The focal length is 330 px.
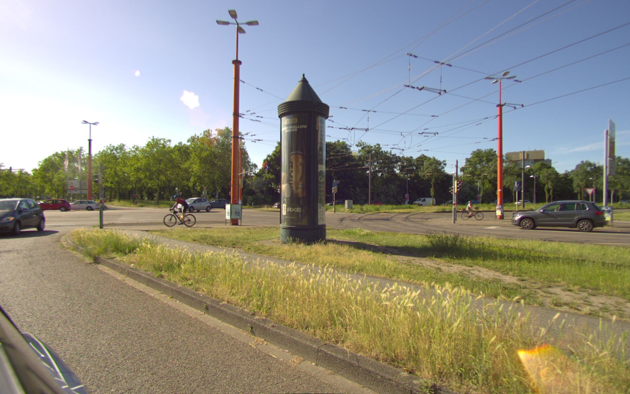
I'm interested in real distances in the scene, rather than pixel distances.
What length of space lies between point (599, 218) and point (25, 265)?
2349cm

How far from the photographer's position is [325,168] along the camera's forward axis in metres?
11.0

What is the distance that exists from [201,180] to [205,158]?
16.1ft

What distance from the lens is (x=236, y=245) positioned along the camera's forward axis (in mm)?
9911

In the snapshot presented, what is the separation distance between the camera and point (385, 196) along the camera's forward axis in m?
74.8

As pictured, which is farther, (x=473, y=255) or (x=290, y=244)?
(x=290, y=244)

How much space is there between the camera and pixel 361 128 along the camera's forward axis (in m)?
18.0

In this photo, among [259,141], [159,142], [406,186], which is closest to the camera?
[259,141]

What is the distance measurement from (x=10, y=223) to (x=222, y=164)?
5962 cm

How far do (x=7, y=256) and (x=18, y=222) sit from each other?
753cm

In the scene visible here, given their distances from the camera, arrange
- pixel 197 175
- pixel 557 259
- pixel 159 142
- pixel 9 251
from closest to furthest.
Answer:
1. pixel 557 259
2. pixel 9 251
3. pixel 159 142
4. pixel 197 175

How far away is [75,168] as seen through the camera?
61.7 m

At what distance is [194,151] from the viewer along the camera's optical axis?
7393 centimetres

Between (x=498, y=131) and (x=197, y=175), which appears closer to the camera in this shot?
(x=498, y=131)

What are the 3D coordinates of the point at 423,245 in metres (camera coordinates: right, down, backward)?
(3.38, 1.43, -9.77)

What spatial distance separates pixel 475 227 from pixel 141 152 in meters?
63.2

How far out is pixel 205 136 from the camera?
75092 mm

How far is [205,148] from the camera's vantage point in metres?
76.4

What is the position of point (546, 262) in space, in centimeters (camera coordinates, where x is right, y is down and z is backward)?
(507, 139, -701)

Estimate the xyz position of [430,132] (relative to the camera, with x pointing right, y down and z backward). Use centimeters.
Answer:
(702, -360, -1902)

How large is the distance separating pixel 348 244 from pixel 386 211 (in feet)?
120

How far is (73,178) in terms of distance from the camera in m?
58.5

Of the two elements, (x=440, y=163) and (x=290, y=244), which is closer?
(x=290, y=244)
